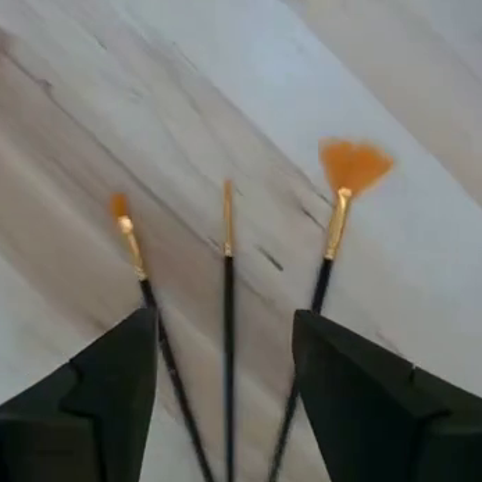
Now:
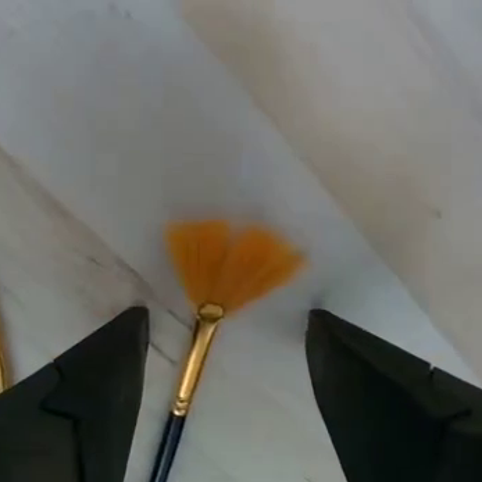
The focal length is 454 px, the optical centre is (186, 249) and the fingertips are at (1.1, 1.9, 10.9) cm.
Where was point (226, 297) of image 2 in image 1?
[352, 186]
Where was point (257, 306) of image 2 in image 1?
[370, 192]
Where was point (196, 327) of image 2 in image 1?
[335, 203]
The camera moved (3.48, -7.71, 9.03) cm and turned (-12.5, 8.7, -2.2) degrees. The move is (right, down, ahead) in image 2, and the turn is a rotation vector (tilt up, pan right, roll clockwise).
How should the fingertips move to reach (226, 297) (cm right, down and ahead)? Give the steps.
In image 1: (352, 186)
Lens distortion: small
With the camera's turn undone = (352, 186) rotated by (12.5, -8.7, 2.2) degrees = (288, 91)
Disparity in y = 91 - 297 = -206 px
Pixels from centre = 91 - 249 = -158 px
Depth = (focal length · move down - pixels from centre · move ahead) / disparity = (454 · (-7.71) - (-158) · 9.03) / (-206) = (-3500.34 - (-1426.74)) / (-206) = -2073.6 / (-206) = 10.1 cm
Right of the camera = (x - centre x) · depth / focal length = (226 - 186) · 10.1 / 454 = 0.9 cm
Down from the camera = (y - centre y) · depth / focal length = (297 - 249) · 10.1 / 454 = 1.1 cm
From the fingertips = (right, down, depth) - fingertips = (0.9, 1.1, 10.1) - (1.1, 1.9, 10.9) = (-0.2, -0.8, -0.8) cm
Between the fingers? maybe
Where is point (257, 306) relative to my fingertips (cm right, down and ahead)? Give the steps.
In image 1: (370, 192)
Lens distortion: small
With the camera's turn undone = (370, 192) rotated by (12.5, -8.7, 2.2) degrees = (305, 98)
Disparity in y = 98 - 306 = -208 px
Pixels from centre = 98 - 249 = -151 px
Depth = (focal length · move down - pixels from centre · move ahead) / disparity = (454 · (-7.71) - (-151) · 9.03) / (-208) = (-3500.34 - (-1363.53)) / (-208) = -2136.81 / (-208) = 10.3 cm
Right of the camera = (x - centre x) · depth / focal length = (257 - 186) · 10.3 / 454 = 1.6 cm
Down from the camera = (y - centre y) · depth / focal length = (306 - 249) · 10.3 / 454 = 1.3 cm
From the fingertips = (right, down, depth) - fingertips = (1.6, 1.3, 10.3) - (1.1, 1.9, 10.9) = (0.5, -0.6, -0.6) cm
Between the fingers? yes
